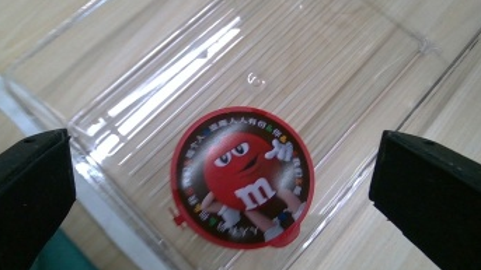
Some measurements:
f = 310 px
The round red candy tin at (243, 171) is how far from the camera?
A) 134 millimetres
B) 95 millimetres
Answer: A
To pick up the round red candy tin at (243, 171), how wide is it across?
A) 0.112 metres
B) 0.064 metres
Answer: B
